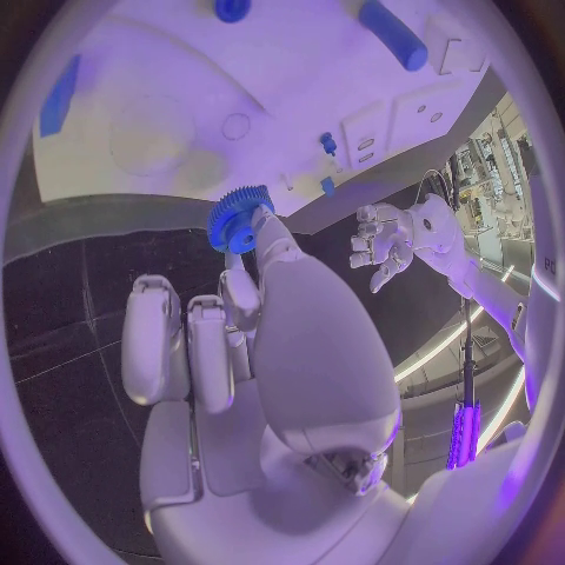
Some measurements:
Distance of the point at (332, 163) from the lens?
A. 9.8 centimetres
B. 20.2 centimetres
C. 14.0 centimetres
B
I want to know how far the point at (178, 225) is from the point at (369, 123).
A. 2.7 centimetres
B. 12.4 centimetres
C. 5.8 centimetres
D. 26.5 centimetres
D
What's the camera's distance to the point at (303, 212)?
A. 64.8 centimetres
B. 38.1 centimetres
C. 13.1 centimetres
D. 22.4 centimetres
B
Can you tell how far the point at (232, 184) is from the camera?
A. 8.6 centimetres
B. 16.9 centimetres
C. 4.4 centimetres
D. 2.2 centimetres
B
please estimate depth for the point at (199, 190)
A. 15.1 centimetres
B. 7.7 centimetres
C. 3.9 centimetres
A
